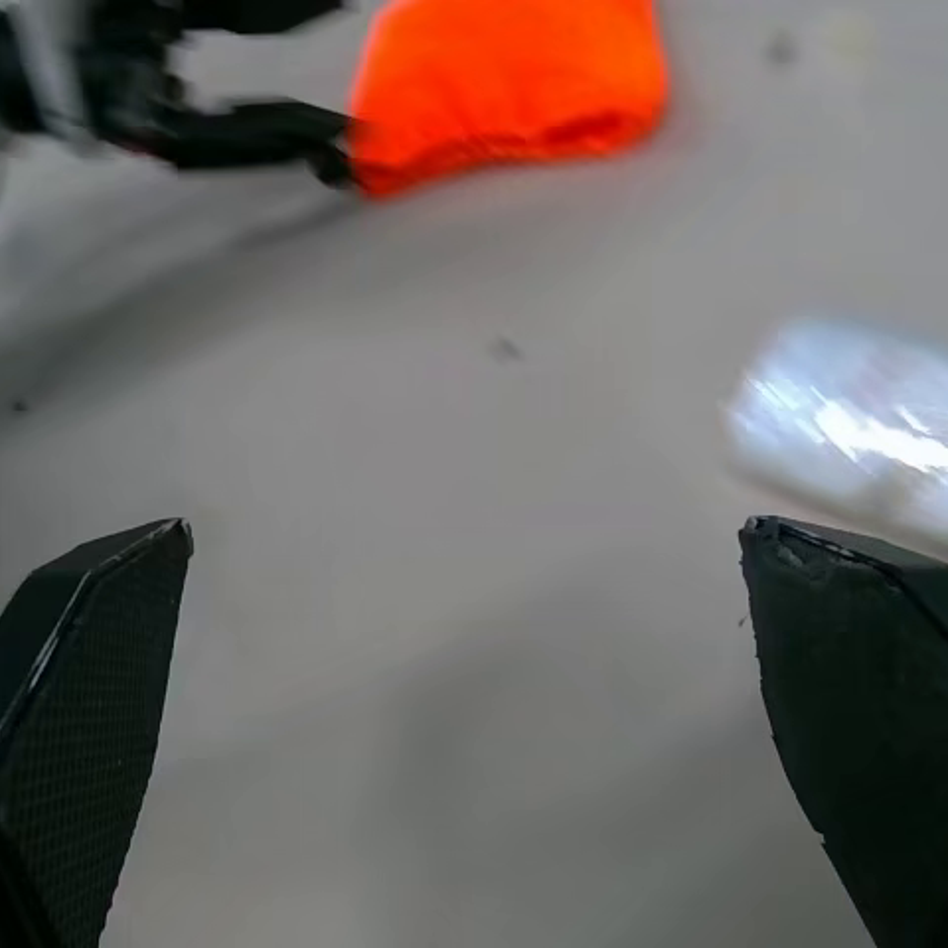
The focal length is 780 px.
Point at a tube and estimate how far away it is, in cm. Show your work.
Position in the image: (895, 443)
Endpoints: (869, 520), (924, 347)
Size in the image = sqrt((924 - 869)^2 + (520 - 347)^2) = 182 px
Real size ≈ 3.9 cm
Distance = focal length * real size / size in the image = 780 * 3.9 / 182 = 16.7 cm
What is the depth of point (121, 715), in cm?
7.6
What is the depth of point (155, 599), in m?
0.09
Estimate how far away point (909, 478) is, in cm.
16.0
